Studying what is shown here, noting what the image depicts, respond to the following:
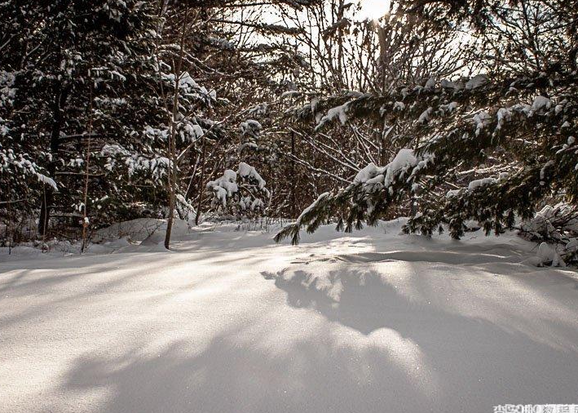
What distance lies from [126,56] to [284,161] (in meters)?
5.16

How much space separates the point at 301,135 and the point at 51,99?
15.8ft

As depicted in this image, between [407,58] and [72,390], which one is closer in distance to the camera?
[72,390]

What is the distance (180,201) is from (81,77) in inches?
104

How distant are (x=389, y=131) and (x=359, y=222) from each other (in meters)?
4.68

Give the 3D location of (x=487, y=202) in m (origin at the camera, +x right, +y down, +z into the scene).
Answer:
(1.81, -0.04, 3.29)

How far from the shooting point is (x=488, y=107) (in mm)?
3263

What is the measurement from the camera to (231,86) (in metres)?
10.5

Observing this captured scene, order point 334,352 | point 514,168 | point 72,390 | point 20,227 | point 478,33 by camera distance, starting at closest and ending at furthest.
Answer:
point 72,390 < point 334,352 < point 478,33 < point 514,168 < point 20,227

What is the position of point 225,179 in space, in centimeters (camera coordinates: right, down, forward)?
(-151, -63, 869)

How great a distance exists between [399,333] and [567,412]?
1.87 feet

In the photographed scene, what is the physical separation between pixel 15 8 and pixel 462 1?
21.0 ft

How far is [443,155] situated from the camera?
112 inches

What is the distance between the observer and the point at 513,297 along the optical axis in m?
1.84

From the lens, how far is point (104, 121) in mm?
6686

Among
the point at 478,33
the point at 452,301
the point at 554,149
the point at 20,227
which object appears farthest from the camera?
the point at 20,227

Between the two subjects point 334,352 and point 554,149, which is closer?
point 334,352

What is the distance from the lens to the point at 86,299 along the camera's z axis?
6.42 ft

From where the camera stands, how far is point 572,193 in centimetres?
238

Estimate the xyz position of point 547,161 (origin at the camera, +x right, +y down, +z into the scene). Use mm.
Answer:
(2087, -365, 2907)

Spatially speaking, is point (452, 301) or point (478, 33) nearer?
point (452, 301)

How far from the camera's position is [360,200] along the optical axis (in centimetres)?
308

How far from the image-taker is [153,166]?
634 centimetres
